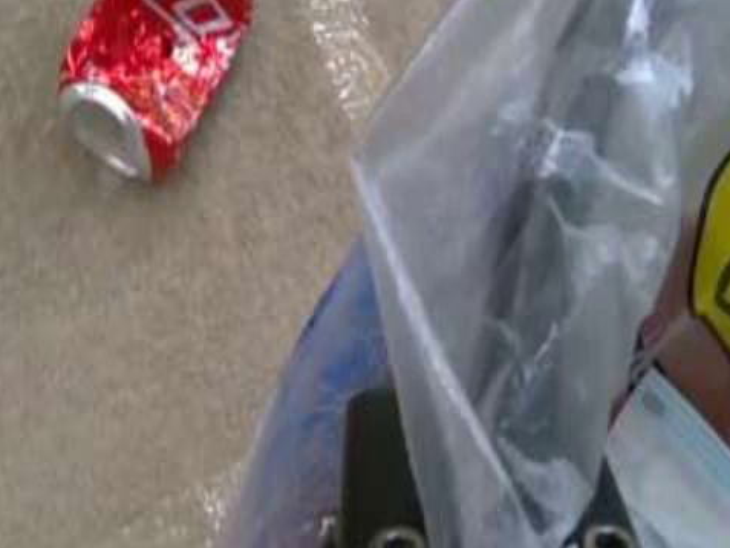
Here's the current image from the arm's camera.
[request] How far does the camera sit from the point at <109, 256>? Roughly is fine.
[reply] The depth is 429 mm.
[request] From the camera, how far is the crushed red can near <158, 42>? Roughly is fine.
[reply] Its depth is about 457 mm.
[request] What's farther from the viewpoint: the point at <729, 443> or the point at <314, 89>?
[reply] The point at <314, 89>, by depth.
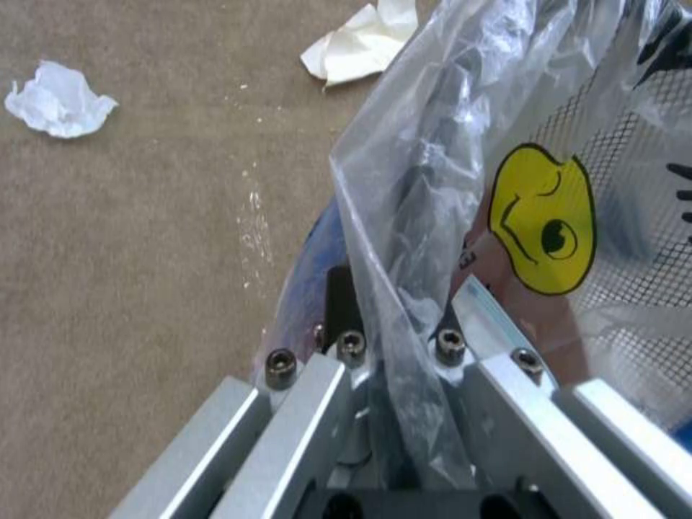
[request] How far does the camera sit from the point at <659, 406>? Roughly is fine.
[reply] The depth is 183 mm.
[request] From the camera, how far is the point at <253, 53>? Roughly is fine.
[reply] Its depth is about 600 mm.
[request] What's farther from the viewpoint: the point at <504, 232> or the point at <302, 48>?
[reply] The point at <302, 48>, by depth.
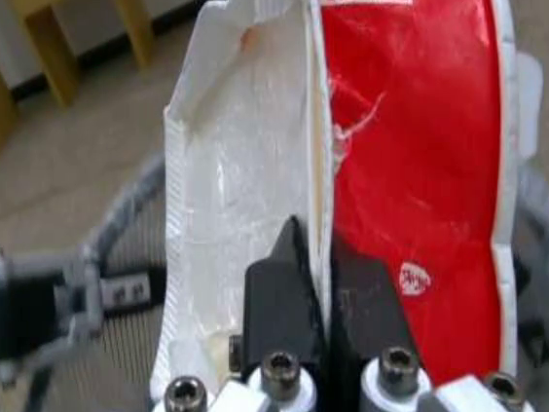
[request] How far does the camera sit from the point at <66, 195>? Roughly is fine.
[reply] The depth is 1271 mm.
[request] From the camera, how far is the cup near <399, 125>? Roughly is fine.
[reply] Its depth is about 153 mm.
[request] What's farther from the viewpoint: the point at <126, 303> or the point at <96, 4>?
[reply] The point at <96, 4>, by depth.
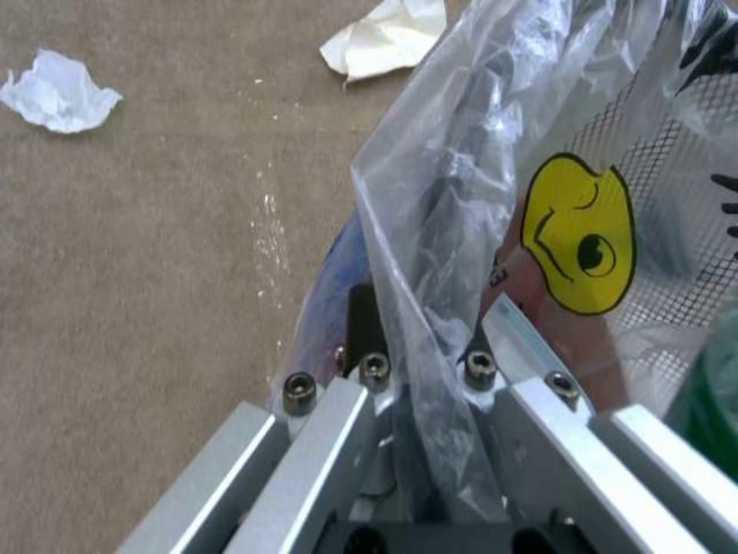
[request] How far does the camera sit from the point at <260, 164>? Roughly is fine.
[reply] The depth is 518 mm.
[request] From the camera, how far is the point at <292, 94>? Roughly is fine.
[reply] Its depth is about 576 mm.
